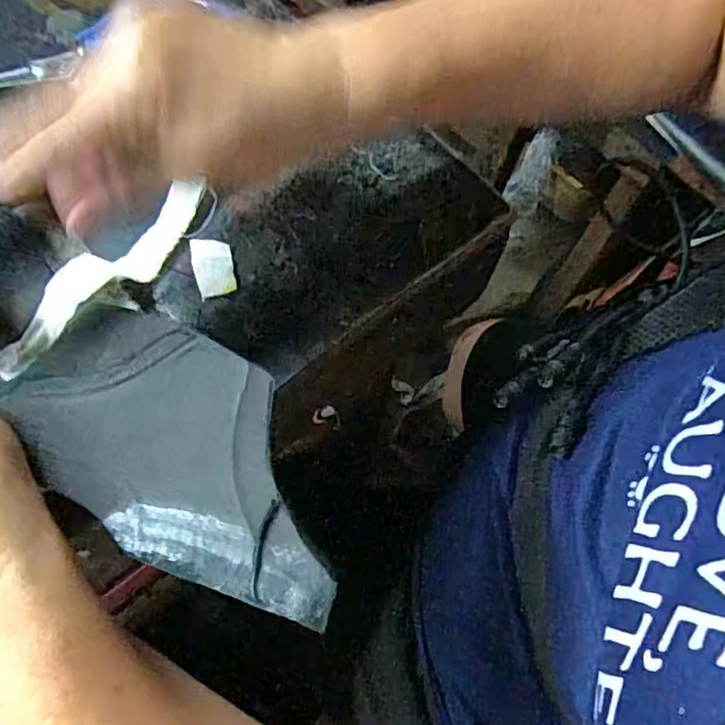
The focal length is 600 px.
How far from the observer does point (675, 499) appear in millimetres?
239

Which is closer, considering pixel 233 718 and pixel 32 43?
pixel 233 718

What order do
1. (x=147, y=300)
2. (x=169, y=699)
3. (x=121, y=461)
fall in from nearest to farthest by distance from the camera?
(x=169, y=699) → (x=121, y=461) → (x=147, y=300)

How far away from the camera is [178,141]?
234 mm

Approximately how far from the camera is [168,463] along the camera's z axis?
0.20 metres

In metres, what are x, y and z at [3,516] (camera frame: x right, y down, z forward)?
(-0.110, 0.047, 0.173)

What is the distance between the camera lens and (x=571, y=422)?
30.6cm

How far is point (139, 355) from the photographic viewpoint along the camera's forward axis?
23.4 centimetres

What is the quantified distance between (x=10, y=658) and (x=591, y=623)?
0.687 feet

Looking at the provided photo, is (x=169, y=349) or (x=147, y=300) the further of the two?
(x=147, y=300)

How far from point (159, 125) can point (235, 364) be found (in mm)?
93

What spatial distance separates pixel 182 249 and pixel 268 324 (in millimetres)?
65

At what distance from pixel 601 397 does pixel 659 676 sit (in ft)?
0.52

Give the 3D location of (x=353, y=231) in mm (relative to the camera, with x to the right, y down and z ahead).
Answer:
(-6, -69, 330)

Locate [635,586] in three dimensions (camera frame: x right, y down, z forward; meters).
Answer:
(0.103, 0.086, 0.226)

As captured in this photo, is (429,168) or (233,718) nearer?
(233,718)

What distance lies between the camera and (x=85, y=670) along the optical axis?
0.17 metres

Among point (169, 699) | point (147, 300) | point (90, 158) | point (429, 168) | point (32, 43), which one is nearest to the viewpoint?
point (169, 699)

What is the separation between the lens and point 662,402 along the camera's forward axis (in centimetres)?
29.1

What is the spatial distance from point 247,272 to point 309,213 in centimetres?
4.8

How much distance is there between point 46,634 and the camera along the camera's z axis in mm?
164

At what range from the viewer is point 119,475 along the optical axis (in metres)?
0.20

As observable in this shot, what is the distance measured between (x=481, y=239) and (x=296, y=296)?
10.6cm
